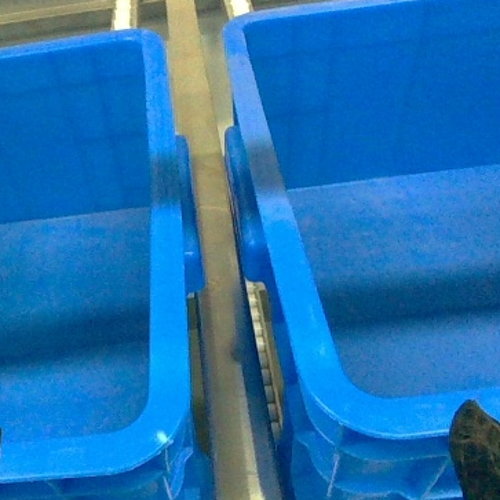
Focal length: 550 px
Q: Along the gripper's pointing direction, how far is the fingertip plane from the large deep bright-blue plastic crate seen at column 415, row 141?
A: Estimated 0.397 m.
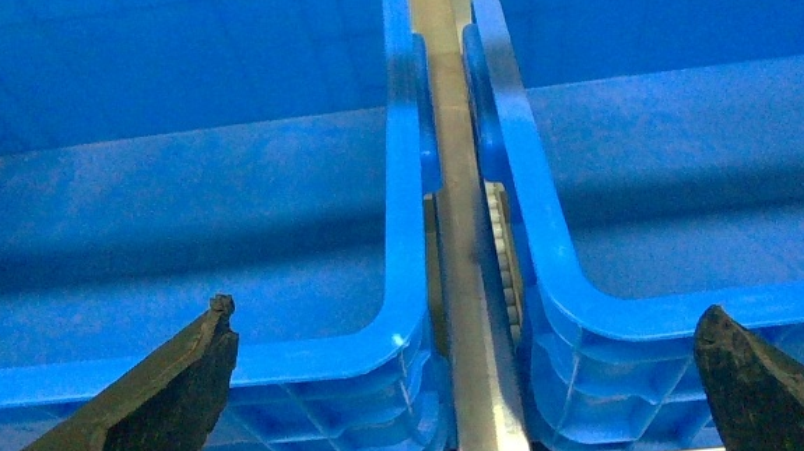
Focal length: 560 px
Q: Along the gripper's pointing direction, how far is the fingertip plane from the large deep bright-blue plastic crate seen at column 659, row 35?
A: Estimated 0.397 m.
